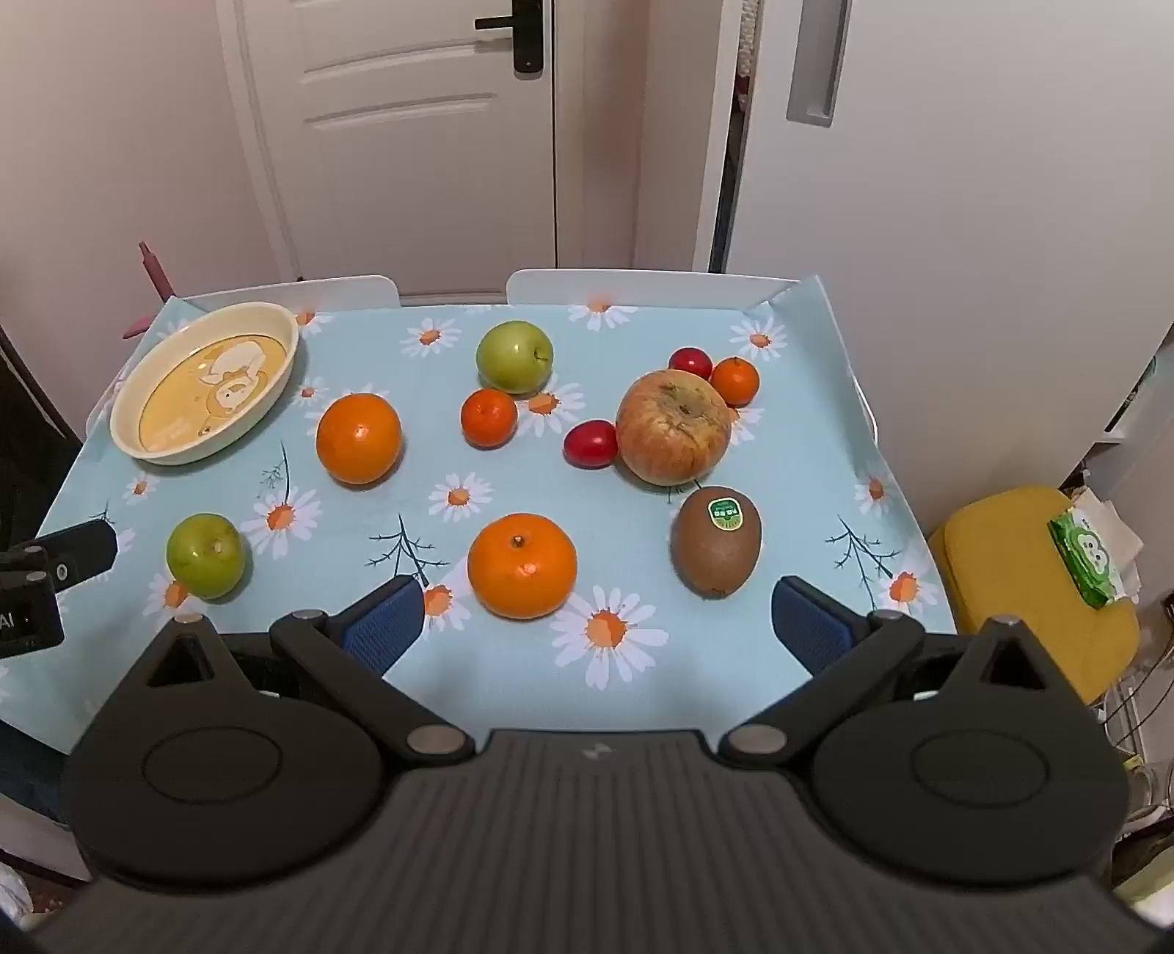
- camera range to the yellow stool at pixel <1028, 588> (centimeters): 63.8
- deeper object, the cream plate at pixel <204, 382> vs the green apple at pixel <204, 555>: cream plate
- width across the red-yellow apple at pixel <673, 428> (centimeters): 6.9
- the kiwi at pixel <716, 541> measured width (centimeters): 5.4
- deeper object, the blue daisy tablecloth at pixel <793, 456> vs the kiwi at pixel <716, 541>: blue daisy tablecloth
